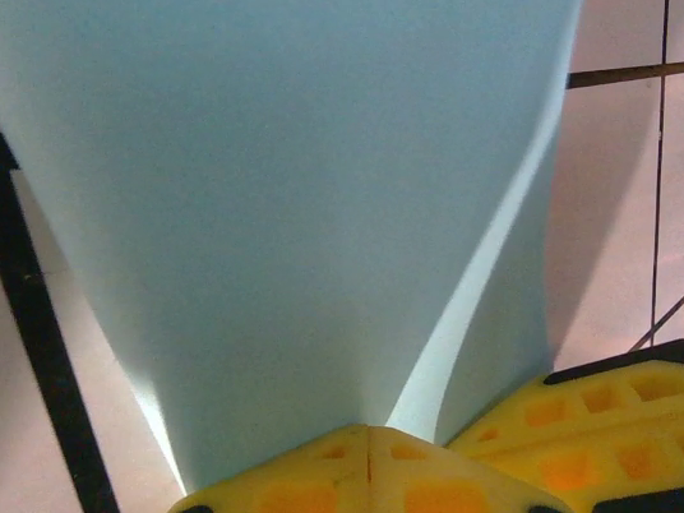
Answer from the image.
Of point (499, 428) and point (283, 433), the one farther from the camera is point (499, 428).
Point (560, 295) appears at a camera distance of 5.6 in.
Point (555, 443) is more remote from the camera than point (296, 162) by 1.0 in.
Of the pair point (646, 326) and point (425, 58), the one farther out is point (646, 326).
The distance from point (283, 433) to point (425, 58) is 2.7 in.
